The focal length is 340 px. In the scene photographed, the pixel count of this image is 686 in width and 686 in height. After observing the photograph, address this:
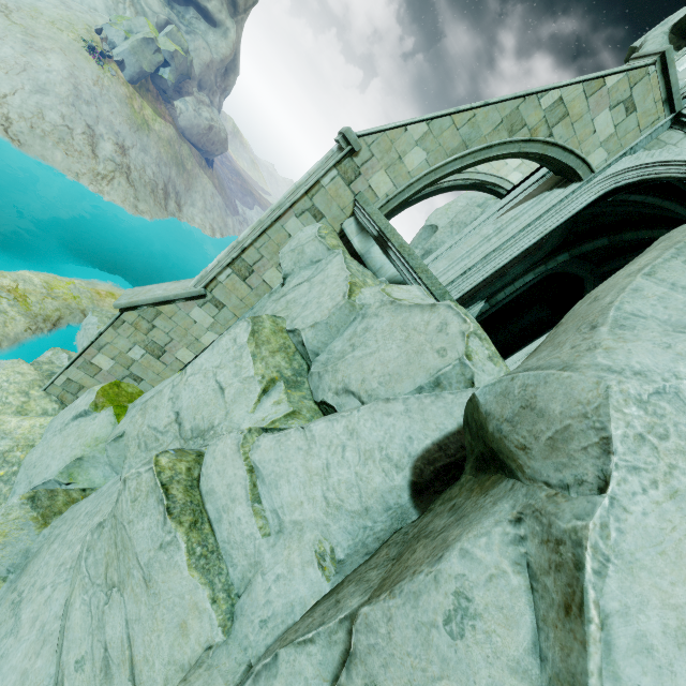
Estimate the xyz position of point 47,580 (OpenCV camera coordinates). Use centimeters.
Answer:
(-366, 294, 425)

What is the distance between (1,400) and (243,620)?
9.87 m

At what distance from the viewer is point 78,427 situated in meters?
6.94

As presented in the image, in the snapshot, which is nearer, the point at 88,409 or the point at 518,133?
the point at 88,409

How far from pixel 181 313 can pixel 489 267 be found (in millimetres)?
7890

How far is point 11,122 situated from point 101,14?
14993 millimetres

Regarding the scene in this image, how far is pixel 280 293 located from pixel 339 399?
275cm

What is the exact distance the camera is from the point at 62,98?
2506cm

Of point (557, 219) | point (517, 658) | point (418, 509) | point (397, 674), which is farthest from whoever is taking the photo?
point (557, 219)

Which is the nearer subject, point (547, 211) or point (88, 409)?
point (88, 409)

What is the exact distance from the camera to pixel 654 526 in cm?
83

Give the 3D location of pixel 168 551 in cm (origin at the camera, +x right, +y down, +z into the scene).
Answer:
(-124, 149, 245)

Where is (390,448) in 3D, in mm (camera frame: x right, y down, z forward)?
(348, 770, 2502)

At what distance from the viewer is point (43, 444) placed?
7098mm

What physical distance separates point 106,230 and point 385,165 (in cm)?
2928

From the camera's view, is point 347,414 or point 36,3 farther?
point 36,3

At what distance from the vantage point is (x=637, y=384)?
94 cm

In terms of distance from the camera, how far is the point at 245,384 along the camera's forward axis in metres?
3.94

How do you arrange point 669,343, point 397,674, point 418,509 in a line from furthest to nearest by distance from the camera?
point 418,509 > point 397,674 > point 669,343

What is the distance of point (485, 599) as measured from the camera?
3.31ft

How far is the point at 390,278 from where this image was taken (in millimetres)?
6043

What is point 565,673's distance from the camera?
2.68 feet

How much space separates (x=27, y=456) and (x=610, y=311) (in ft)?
32.4
